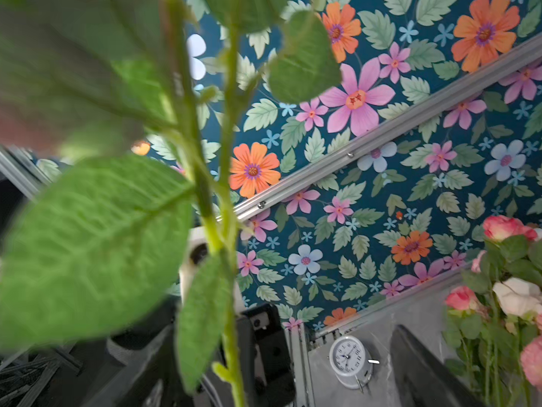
would the small white clock at (349, 359) be more than 4.2 centimeters across
Return a boolean.
Answer: True
What is the depth value of the small white clock at (349, 359)? Tell me briefly.
Answer: Approximately 53.9 centimeters.
